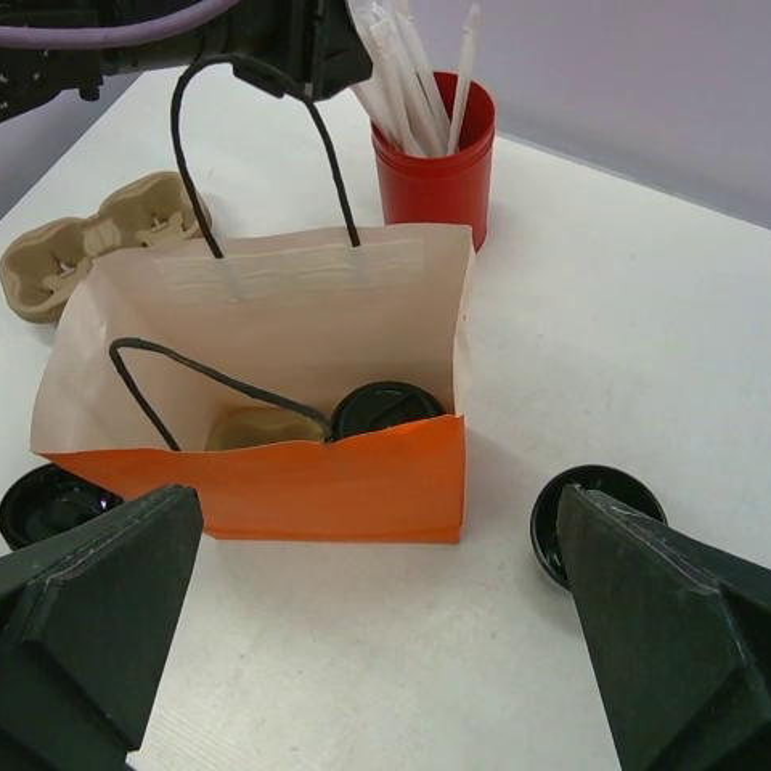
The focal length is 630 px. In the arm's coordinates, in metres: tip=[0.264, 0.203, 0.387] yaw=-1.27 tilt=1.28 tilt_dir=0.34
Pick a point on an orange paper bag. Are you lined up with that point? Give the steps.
Orange paper bag: at (309, 317)
Spot straight below the gripper: (421, 599)
Error right in the picture ≈ -0.062 m
Error up in the picture ≈ 0.157 m
Picture right, in the arm's axes = (cos(yaw), sin(yaw)) = (cos(-1.27), sin(-1.27)) = (0.296, -0.955)
Picture up, in the arm's axes = (-sin(yaw), cos(yaw)) = (0.955, 0.296)
Move = error right × picture right + error up × picture up = -0.062 × (0.296, -0.955) + 0.157 × (0.955, 0.296) = (0.132, 0.106) m
Target = tip + move = (0.264, 0.203) + (0.132, 0.106) = (0.396, 0.309) m
Length of the move = √(0.132² + 0.106²) = 0.169 m
Lined up (within 0.02 m)? 0.169 ≥ 0.02, so no
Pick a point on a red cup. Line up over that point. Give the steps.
Red cup: at (423, 188)
Spot straight below the gripper: (421, 599)
Error right in the picture ≈ 0.012 m
Error up in the picture ≈ 0.325 m
Picture right, in the arm's axes = (cos(yaw), sin(yaw)) = (cos(-1.27), sin(-1.27)) = (0.296, -0.955)
Picture up, in the arm's axes = (-sin(yaw), cos(yaw)) = (0.955, 0.296)
Move = error right × picture right + error up × picture up = 0.012 × (0.296, -0.955) + 0.325 × (0.955, 0.296) = (0.314, 0.085) m
Target = tip + move = (0.264, 0.203) + (0.314, 0.085) = (0.578, 0.288) m
Length of the move = √(0.314² + 0.085²) = 0.325 m
Lined up before the move (within 0.02 m)? 0.325 ≥ 0.02, so no
